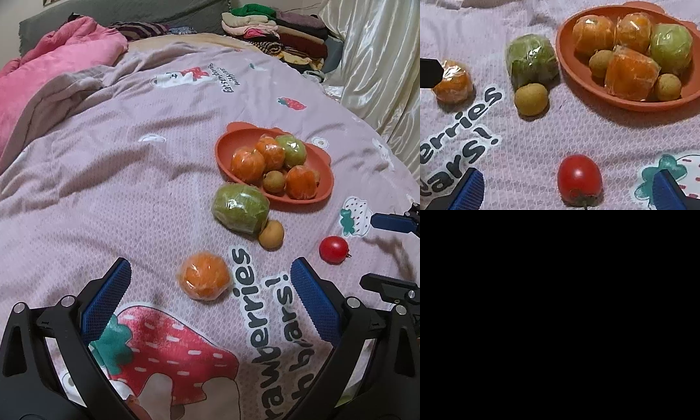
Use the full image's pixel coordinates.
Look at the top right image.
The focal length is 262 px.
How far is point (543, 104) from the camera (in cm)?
19.9
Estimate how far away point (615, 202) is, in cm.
14.8
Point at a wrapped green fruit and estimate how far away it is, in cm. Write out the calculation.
Location: (531, 58)
Edges: (507, 67), (555, 55)
Apparent size = sqrt((555 - 507)^2 + (67 - 55)^2) = 49 px
True size: about 4.0 cm
Distance from the camera = focal length * true size / apparent size = 262 * 4.0 / 49 = 21.4 cm
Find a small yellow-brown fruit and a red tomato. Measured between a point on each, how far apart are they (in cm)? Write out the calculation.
Small yellow-brown fruit: at (531, 100), depth: about 19.6 cm
Red tomato: at (579, 180), depth: about 14.6 cm
Offset across the image: about 5.8 cm
Depth offset = 19.6 - 14.6 = 5.0 cm
Total distance = sqrt(offset across the image^2 + depth offset^2) = sqrt(5.8^2 + 5.0^2) = 7.7 cm
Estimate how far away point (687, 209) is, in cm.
8.3
